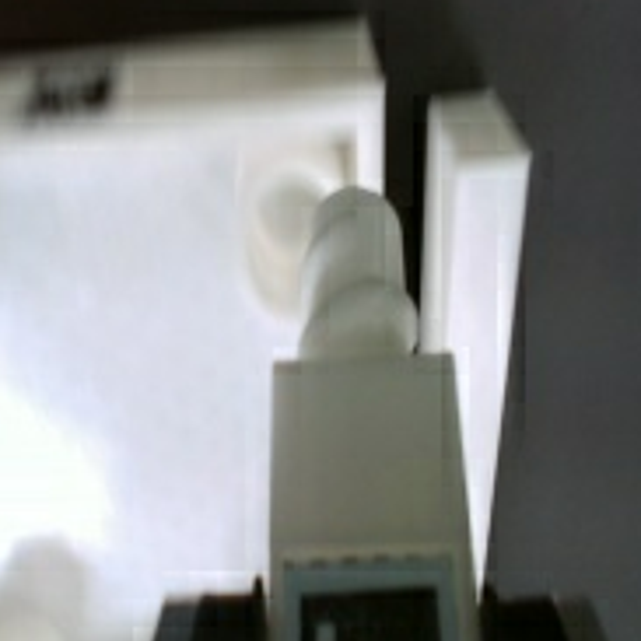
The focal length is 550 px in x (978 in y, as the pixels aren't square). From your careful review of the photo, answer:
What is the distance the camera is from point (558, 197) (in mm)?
191

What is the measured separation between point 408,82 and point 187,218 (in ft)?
0.241

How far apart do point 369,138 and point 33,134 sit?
0.326ft

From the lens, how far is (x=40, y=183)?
0.169 meters

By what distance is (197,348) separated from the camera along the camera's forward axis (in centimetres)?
19.2

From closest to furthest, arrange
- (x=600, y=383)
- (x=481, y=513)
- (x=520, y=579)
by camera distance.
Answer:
(x=481, y=513), (x=600, y=383), (x=520, y=579)

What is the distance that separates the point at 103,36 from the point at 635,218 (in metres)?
0.180

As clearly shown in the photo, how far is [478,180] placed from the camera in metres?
0.150

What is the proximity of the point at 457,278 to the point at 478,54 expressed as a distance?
0.140ft

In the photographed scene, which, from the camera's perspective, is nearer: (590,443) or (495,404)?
(495,404)

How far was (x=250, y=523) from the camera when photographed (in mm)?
219

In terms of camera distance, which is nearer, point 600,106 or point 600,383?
point 600,106

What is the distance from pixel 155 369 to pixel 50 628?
0.276 feet

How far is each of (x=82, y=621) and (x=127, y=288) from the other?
92 mm

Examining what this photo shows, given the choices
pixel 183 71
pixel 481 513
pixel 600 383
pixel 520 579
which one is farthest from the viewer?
pixel 520 579

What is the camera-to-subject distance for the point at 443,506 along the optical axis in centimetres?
7.6

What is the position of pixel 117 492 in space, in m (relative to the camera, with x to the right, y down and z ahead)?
(-0.075, 0.036, 0.207)

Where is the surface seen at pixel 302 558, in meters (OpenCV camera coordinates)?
(-0.002, 0.018, 0.075)

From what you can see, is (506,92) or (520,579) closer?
(506,92)

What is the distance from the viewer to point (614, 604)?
0.265 meters

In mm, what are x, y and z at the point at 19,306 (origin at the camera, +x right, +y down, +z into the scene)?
(-96, -2, 180)

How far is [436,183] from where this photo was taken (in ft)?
0.553

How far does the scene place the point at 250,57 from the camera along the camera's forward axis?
16.4cm
